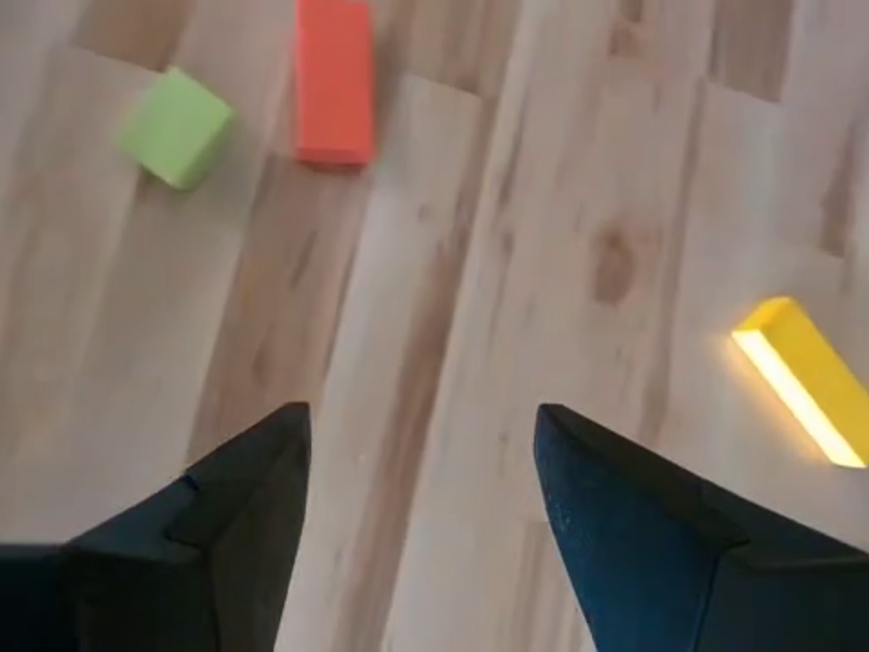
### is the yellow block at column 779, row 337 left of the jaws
No.

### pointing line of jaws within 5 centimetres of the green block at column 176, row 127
No.

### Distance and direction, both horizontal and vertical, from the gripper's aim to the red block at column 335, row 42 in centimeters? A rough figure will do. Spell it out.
Left: three centimetres and up: eight centimetres.

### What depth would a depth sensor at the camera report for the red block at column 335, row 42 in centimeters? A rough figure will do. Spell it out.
Twenty-three centimetres.

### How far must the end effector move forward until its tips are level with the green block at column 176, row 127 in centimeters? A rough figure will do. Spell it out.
Thirteen centimetres.

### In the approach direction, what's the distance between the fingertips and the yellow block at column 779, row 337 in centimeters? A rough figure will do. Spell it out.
Thirteen centimetres.

